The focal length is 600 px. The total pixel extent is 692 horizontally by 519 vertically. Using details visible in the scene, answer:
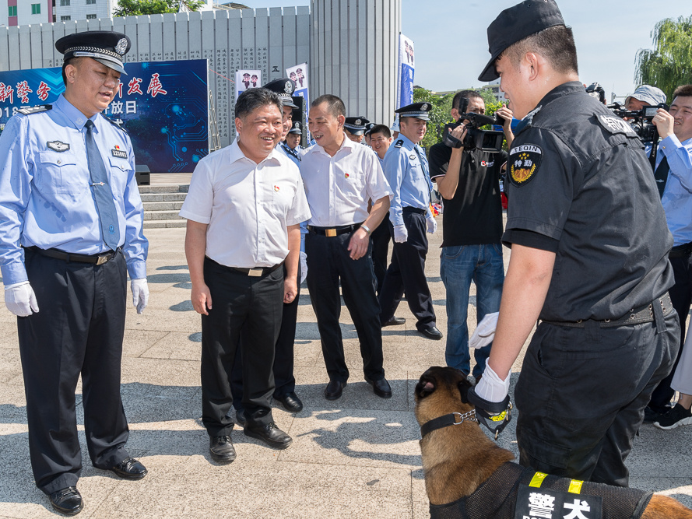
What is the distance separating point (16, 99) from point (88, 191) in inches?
971

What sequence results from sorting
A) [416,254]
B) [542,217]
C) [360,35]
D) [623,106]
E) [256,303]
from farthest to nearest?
[360,35], [416,254], [623,106], [256,303], [542,217]

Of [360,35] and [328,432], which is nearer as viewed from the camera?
[328,432]

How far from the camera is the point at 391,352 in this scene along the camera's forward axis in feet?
18.0

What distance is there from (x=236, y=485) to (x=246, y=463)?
268mm

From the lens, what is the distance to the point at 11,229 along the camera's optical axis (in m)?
2.81

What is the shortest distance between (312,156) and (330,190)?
0.31 m

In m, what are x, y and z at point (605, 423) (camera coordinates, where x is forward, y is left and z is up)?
(1.94, -0.83, -0.52)

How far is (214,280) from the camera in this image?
357 centimetres

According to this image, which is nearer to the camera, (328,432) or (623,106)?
(328,432)

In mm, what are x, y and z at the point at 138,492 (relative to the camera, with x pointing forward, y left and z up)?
(3148, 1098, -1229)

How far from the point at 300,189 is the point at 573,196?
2.32m

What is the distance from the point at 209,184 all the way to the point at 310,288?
129 cm

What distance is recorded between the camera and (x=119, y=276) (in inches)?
128

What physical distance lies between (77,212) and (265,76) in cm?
2248

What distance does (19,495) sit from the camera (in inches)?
123

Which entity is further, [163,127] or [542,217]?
[163,127]

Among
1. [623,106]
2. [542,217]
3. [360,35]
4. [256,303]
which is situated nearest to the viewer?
[542,217]

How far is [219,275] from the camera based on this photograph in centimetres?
357

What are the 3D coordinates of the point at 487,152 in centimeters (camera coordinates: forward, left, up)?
(443, -104, 79)

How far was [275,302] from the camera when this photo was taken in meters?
3.72

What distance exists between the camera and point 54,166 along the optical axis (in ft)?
9.65

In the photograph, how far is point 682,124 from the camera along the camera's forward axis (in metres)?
4.16
